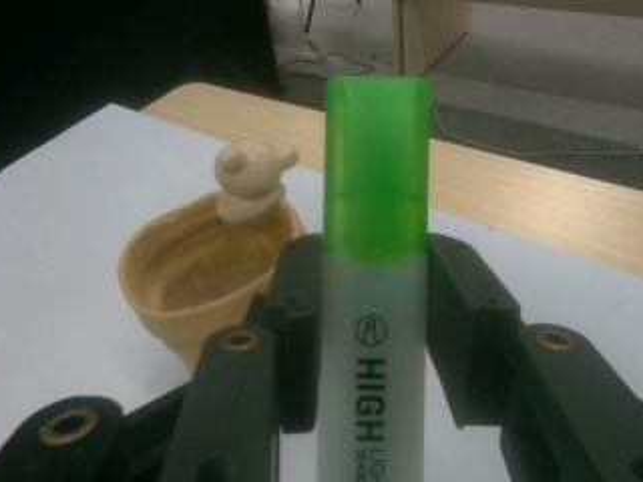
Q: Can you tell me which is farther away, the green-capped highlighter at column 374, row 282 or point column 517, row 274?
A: point column 517, row 274
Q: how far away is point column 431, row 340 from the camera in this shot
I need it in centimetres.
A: approx. 9.2 cm
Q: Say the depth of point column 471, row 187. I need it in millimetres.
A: approx. 321 mm
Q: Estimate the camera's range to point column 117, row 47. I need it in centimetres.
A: approx. 105.7 cm
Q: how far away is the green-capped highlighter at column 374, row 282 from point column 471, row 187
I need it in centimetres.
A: approx. 25.6 cm
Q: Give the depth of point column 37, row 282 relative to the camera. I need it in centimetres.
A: approx. 30.1 cm
